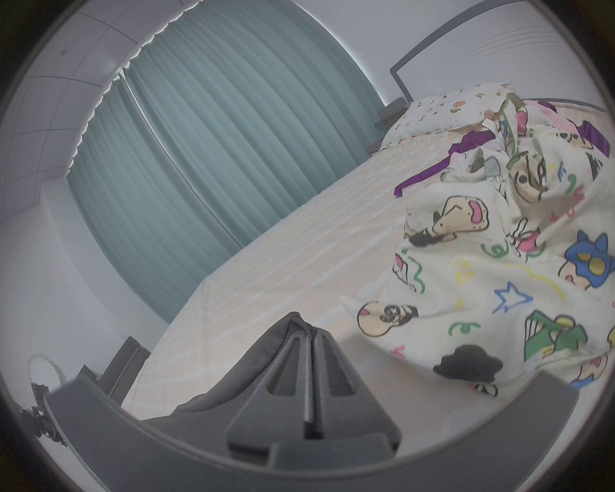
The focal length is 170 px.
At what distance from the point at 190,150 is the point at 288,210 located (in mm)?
966

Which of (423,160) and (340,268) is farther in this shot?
(423,160)

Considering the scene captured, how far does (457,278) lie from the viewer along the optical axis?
0.284 ft

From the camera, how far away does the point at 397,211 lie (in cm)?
27.4

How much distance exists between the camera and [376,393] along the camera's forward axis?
0.305ft

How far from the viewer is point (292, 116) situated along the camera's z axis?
106.0cm

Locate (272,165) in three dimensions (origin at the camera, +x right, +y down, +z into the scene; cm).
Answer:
(-26.5, -61.6, 118.6)

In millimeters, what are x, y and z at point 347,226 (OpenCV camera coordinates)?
(88, -44, 359)

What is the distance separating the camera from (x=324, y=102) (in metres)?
1.040

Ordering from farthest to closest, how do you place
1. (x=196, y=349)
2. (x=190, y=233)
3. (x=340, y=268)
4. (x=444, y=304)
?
1. (x=190, y=233)
2. (x=196, y=349)
3. (x=340, y=268)
4. (x=444, y=304)

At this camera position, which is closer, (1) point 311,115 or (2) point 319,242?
(2) point 319,242

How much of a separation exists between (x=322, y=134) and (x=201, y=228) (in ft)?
4.209

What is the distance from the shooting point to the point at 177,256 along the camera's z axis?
54.80 inches

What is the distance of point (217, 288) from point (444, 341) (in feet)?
2.441

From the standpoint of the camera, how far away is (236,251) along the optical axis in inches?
55.70

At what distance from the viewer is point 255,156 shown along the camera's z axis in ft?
3.760

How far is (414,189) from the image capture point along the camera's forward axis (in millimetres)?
295

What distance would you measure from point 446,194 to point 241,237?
143.9 centimetres

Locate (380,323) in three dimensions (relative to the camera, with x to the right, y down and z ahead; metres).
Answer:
(0.054, 0.056, 0.109)

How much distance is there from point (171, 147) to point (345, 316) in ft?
5.581

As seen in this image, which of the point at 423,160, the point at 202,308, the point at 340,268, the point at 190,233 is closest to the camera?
the point at 340,268

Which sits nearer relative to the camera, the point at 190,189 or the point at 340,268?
the point at 340,268

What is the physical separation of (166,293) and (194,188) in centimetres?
131.8
